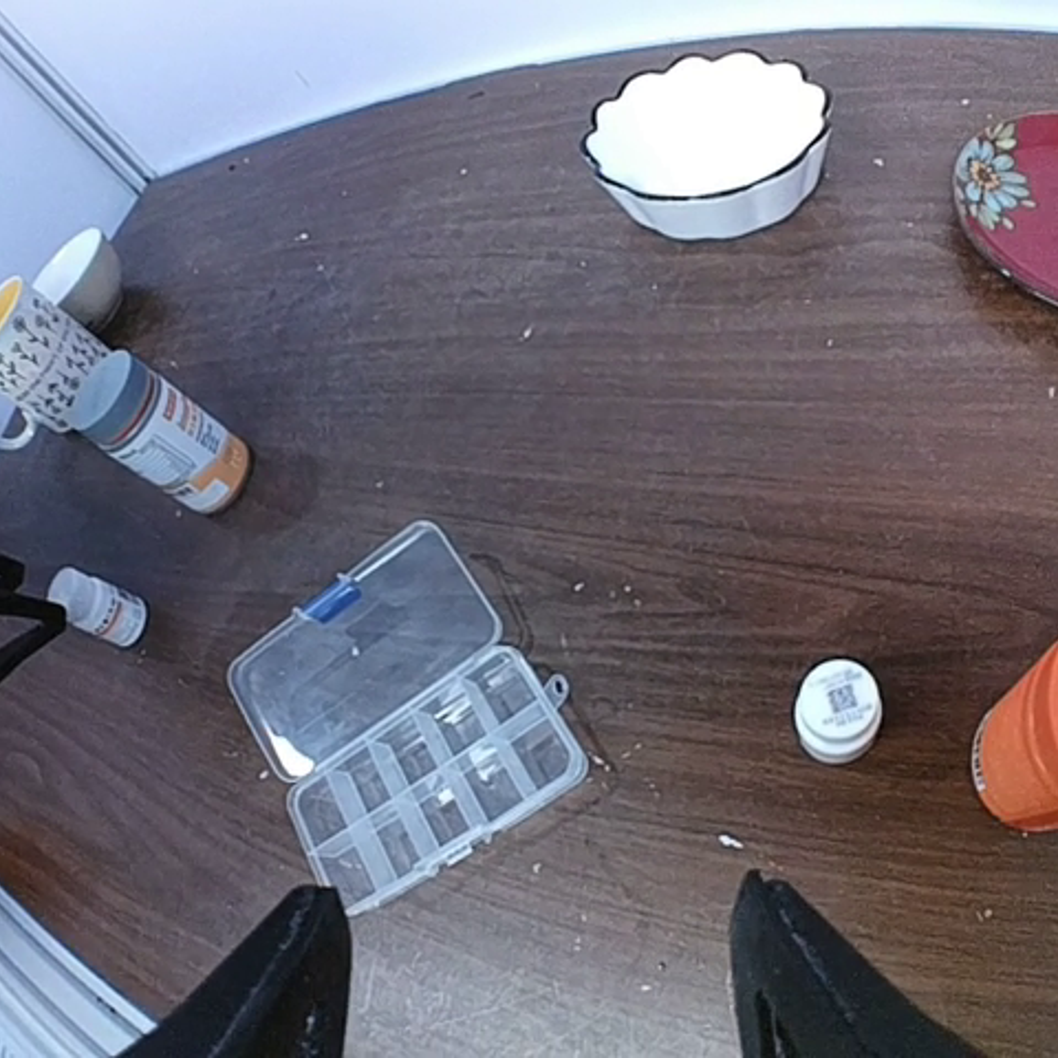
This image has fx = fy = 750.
Query: Looking at the lid near (400,618), how wide is it?
Result: Approx. 2.5 inches.
Query: Quick check: how far is the small white bottle near (106,611) from the lid near (400,618)?
Result: Approx. 7.8 inches.
Query: the depth at the lid near (400,618)?
Result: Approx. 13.5 inches.
